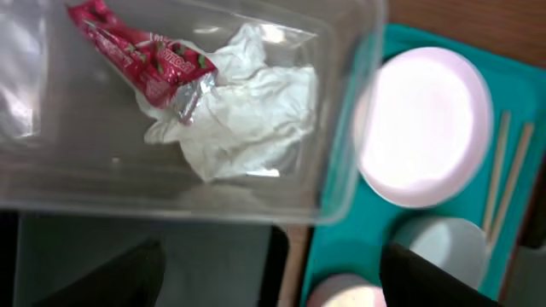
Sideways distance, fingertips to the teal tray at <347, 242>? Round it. Best guess: 0.09 m to the right.
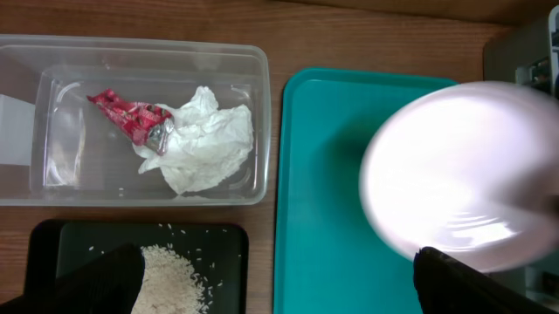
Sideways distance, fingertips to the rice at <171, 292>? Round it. Best guess: 0.15 m to the left.
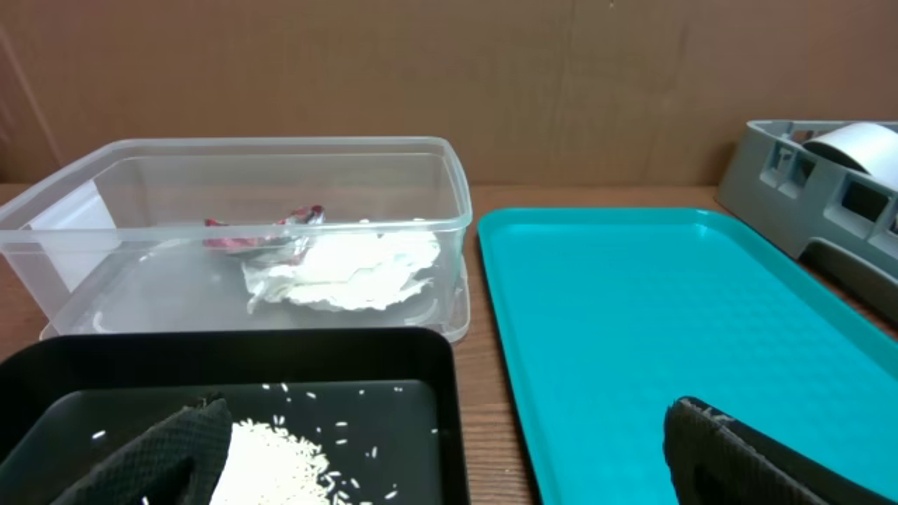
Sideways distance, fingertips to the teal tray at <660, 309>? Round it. Best guess: 0.18 m to the right.
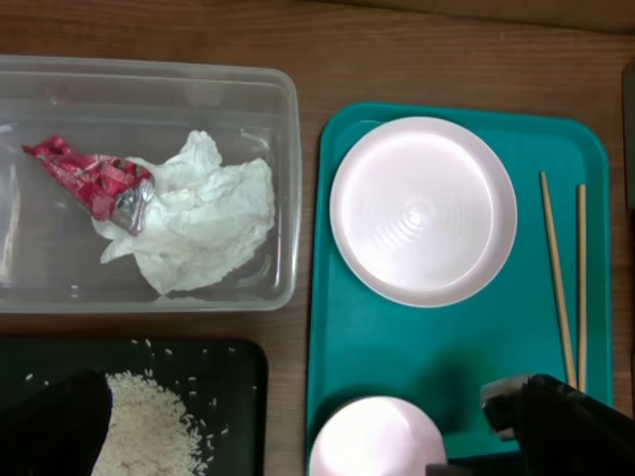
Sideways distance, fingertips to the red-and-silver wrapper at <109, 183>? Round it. Best guess: 0.17 m to the left.
